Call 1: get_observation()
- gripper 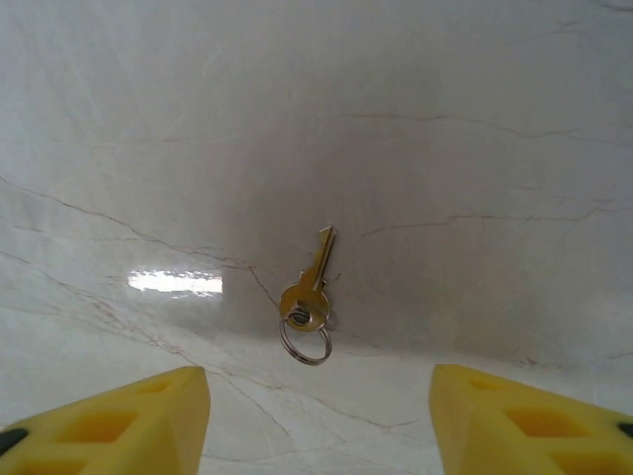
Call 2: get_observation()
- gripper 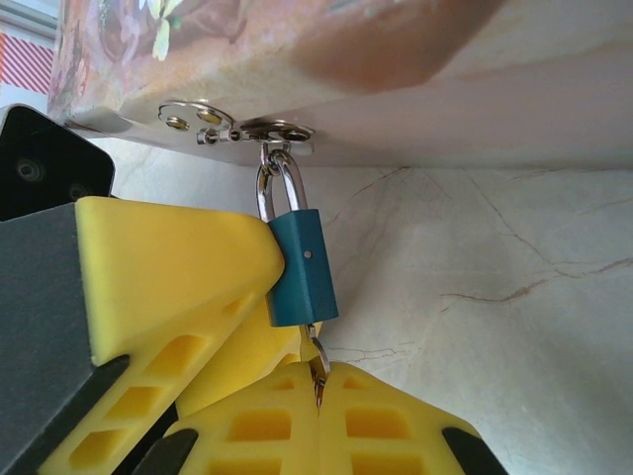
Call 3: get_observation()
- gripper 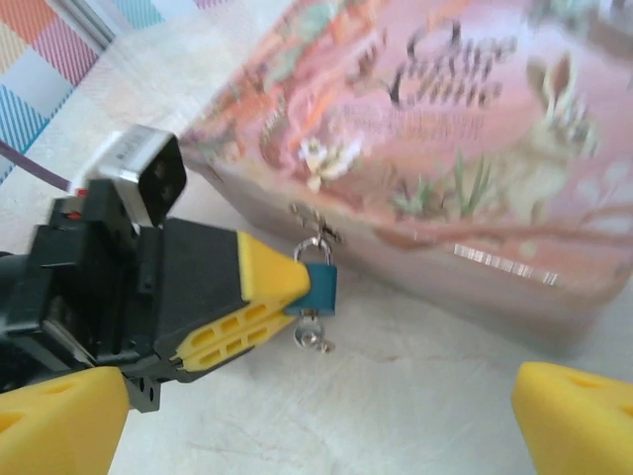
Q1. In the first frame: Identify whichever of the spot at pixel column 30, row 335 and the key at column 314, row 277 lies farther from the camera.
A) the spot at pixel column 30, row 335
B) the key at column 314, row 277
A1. A)

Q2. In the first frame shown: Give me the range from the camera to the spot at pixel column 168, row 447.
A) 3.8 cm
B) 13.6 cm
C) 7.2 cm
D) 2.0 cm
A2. C)

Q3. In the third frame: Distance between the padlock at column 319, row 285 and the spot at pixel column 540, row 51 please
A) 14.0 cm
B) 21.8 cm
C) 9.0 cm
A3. A)

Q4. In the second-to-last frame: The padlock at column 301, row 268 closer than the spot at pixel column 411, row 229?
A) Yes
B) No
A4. A)

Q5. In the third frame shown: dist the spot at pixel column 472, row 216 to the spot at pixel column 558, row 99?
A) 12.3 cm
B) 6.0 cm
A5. B)

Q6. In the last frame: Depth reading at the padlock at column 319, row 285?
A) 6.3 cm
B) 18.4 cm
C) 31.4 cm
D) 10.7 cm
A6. B)

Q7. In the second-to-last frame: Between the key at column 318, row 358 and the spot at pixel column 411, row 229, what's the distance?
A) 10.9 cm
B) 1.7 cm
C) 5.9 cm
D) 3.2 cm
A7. C)

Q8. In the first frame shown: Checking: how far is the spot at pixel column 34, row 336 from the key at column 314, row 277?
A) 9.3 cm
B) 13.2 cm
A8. A)

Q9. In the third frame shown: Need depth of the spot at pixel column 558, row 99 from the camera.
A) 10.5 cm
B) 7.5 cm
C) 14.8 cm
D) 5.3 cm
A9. C)

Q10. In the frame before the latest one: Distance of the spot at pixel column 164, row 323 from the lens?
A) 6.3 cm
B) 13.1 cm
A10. A)

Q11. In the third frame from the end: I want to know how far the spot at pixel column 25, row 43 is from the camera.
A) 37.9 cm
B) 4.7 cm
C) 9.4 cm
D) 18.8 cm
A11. C)

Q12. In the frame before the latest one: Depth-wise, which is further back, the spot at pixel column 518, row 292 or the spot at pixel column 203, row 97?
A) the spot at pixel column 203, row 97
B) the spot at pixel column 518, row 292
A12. B)

